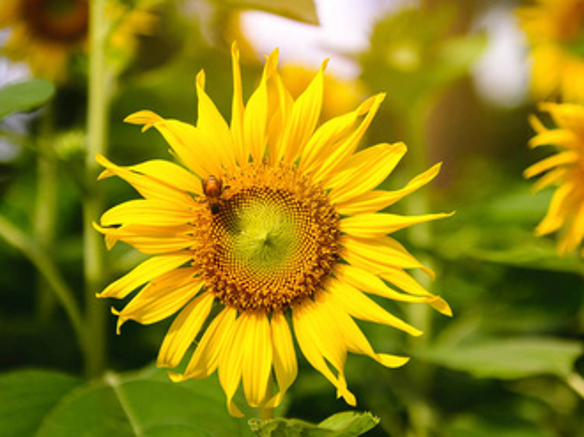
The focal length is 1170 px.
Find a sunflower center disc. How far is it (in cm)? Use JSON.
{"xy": [268, 246], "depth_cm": 54.1}
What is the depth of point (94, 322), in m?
0.653
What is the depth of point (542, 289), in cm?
82.0
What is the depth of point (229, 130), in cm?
52.4
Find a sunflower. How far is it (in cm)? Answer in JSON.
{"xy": [268, 237], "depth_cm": 53.8}
